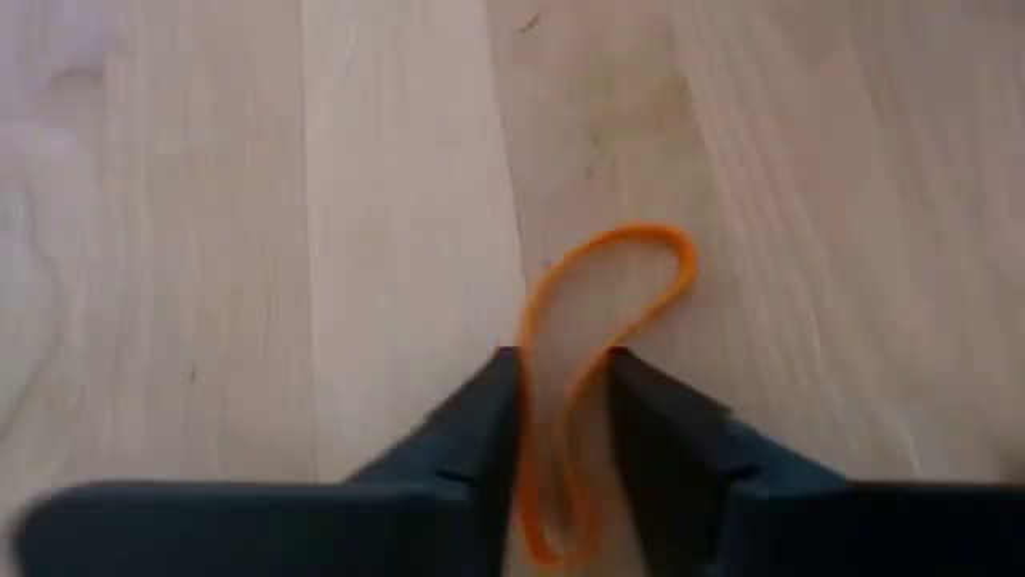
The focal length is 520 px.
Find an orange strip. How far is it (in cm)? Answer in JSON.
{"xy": [657, 233], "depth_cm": 10.8}
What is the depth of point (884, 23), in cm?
12.3
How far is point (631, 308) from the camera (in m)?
0.105
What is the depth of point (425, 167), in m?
0.109
